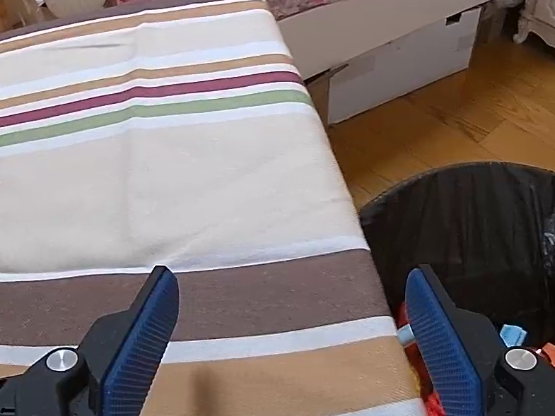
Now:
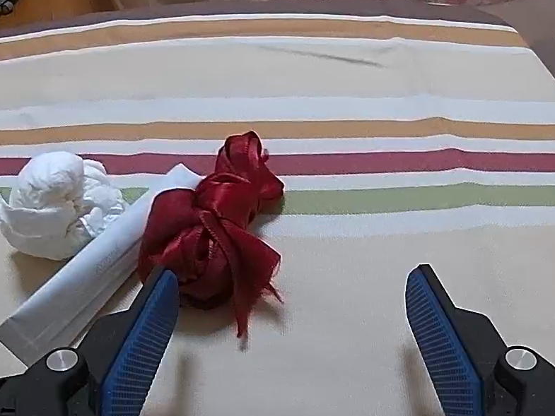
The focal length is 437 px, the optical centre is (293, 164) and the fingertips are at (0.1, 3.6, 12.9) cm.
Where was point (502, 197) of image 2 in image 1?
[159, 111]
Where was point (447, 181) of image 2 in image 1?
[120, 107]
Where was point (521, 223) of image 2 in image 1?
[163, 125]
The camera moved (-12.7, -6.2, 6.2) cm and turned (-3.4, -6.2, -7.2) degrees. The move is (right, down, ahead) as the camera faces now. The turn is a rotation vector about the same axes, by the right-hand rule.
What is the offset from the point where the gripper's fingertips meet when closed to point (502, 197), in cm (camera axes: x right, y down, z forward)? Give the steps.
Match in image 1: (159, 111)
Lens distortion: too large to triangulate
Depth by eye ≈ 16.5 cm
Right of the camera ≈ 8.6 cm
Down from the camera ≈ 1.3 cm
From the fingertips = (right, down, depth) - fingertips = (8.6, 1.3, 16.5) - (0.1, 3.6, 12.9) = (8.5, -2.3, 3.6) cm
Between the fingers? no
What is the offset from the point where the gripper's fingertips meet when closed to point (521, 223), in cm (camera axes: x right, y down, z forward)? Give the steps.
Match in image 1: (163, 125)
Lens distortion: too large to triangulate
Depth by eye ≈ 15.6 cm
Right of the camera ≈ 9.1 cm
Down from the camera ≈ 2.3 cm
From the fingertips = (right, down, depth) - fingertips = (9.1, 2.3, 15.6) - (0.1, 3.6, 12.9) = (9.0, -1.3, 2.7) cm
Between the fingers? no
